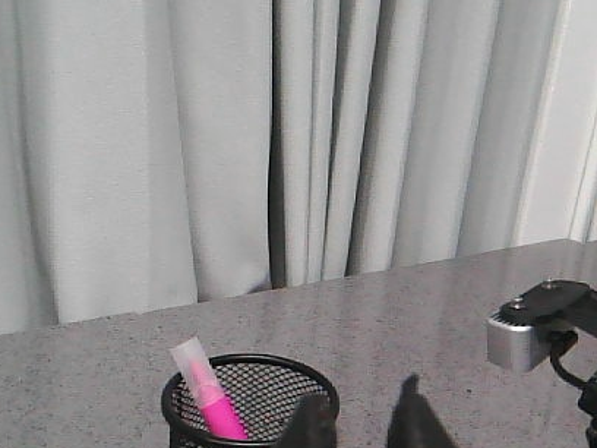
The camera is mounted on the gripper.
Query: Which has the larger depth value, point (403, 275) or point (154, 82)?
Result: Point (403, 275)
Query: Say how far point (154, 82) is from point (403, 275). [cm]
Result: 37.2 cm
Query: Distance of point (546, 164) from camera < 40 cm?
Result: No
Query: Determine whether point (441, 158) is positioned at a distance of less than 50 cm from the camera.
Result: No
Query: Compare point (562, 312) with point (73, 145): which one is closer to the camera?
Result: Point (562, 312)
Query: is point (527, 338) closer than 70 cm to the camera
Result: Yes
